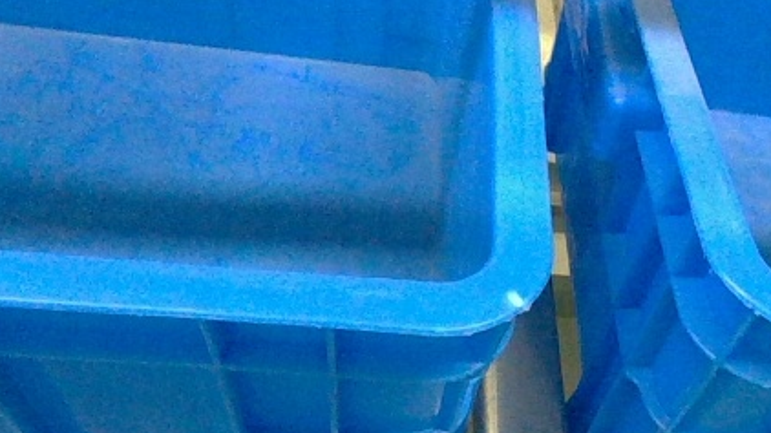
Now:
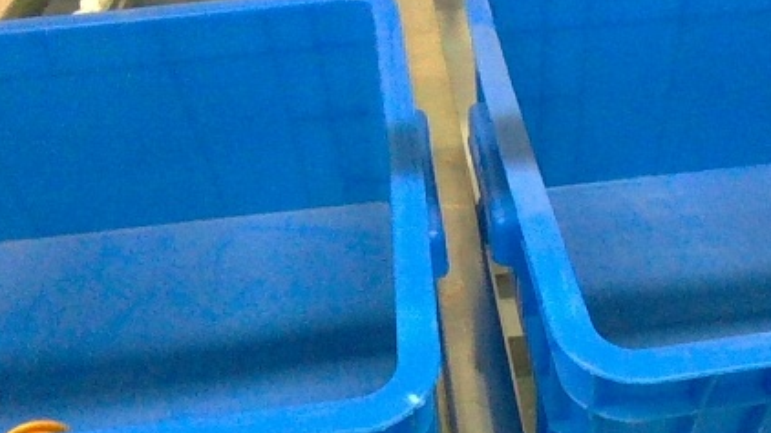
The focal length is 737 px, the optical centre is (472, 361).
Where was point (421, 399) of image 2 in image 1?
[525, 302]
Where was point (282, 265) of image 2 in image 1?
[292, 120]
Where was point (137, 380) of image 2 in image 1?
[96, 220]
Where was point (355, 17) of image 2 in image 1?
out of view
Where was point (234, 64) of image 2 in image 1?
out of view
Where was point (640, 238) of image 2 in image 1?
hidden
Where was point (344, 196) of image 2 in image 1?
[379, 54]
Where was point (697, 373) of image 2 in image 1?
out of view
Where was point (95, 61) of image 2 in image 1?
out of view
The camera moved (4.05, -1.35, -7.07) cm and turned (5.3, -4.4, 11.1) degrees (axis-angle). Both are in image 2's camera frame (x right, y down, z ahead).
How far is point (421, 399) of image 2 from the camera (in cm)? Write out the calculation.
In image 1: (525, 302)
Lens distortion: small
With the camera's turn undone = (525, 302) rotated by (-5.3, 4.4, -11.1) degrees = (576, 355)
Shift in x = 576 - 421 = 155 px
Pixels from centre = 576 - 472 = 104 px
Depth = (focal length × move right - pixels from centre × move ahead) / shift = (737 × 4.05 - 104 × (-7.07)) / 155 = (2984.85 - (-735.28)) / 155 = 3720.13 / 155 = 24.0 cm
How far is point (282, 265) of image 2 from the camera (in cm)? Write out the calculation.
In image 1: (292, 120)
Lens distortion: small
With the camera's turn undone = (292, 120) rotated by (-5.3, 4.4, -11.1) degrees = (319, 228)
Shift in x = 319 - 282 = 37 px
Pixels from centre = 319 - 472 = -153 px
Depth = (focal length × move right - pixels from centre × move ahead) / shift = (737 × 4.05 - (-153) × (-7.07)) / 37 = (2984.85 - 1081.71) / 37 = 1903.14 / 37 = 51.4 cm
